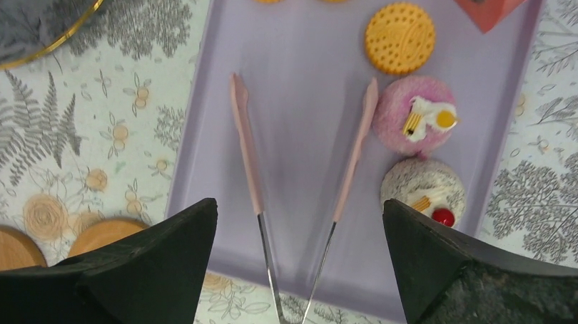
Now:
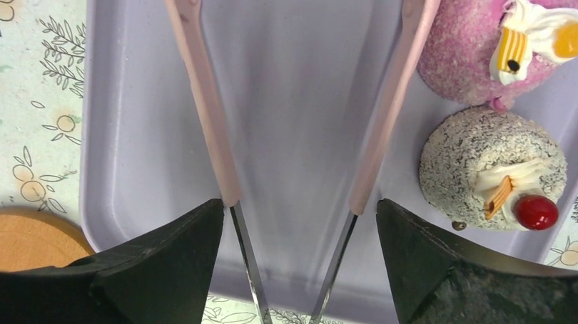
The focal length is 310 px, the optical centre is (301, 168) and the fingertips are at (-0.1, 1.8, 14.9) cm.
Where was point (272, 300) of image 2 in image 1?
[281, 289]
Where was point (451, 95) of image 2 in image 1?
[393, 149]
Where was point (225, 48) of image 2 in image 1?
[260, 124]
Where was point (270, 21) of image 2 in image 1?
[286, 111]
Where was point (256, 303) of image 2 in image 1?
[272, 291]
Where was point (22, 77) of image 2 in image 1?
[142, 138]
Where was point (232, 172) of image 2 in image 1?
[260, 193]
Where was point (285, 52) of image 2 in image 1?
[294, 127]
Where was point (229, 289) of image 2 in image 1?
[253, 278]
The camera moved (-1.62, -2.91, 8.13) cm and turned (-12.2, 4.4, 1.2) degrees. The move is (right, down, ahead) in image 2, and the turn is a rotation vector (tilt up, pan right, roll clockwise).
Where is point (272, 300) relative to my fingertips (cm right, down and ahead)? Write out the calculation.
Match in image 1: (281, 289)
Lens distortion: small
With the camera's turn undone = (281, 289) rotated by (12.2, -4.4, -1.2) degrees = (260, 219)
Disparity in y = 219 − 300 = -81 px
Pixels from centre = 219 − 168 = 51 px
Depth = (focal length × move down − pixels from centre × move ahead) ÷ disparity = (310 × (-2.91) − 51 × 8.13) ÷ (-81) = (-902.1 − 414.63) ÷ (-81) = -1316.73 ÷ (-81) = 16.3 cm
Right of the camera = (x − centre x) × depth ÷ focal length = (272 − 301) × 16.3 ÷ 310 = -1.5 cm
Down from the camera = (y − centre y) × depth ÷ focal length = (300 − 168) × 16.3 ÷ 310 = 6.9 cm
Offset = (right, down, depth) − fingertips = (-1.5, 6.9, 16.3) − (-0.1, 1.8, 14.9) = (-1.4, 5.1, 1.4) cm
Between the fingers? no
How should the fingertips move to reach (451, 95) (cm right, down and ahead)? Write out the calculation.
Match in image 1: (393, 149)
Lens distortion: small
With the camera's turn undone = (393, 149) rotated by (12.2, -4.4, -1.2) degrees = (369, 80)
Disparity in x = 369 − 451 = -82 px
Pixels from centre = 369 − 301 = 68 px
Depth = (focal length × move right − pixels from centre × move ahead) ÷ disparity = (310 × (-1.62) − 68 × 8.13) ÷ (-82) = (-502.2 − 552.84) ÷ (-82) = -1055.04 ÷ (-82) = 12.9 cm
Right of the camera = (x − centre x) × depth ÷ focal length = (451 − 301) × 12.9 ÷ 310 = 6.2 cm
Down from the camera = (y − centre y) × depth ÷ focal length = (95 − 168) × 12.9 ÷ 310 = -3.0 cm
Offset = (right, down, depth) − fingertips = (6.2, -3.0, 12.9) − (-0.1, 1.8, 14.9) = (6.3, -4.8, -2.0) cm
Between the fingers? no
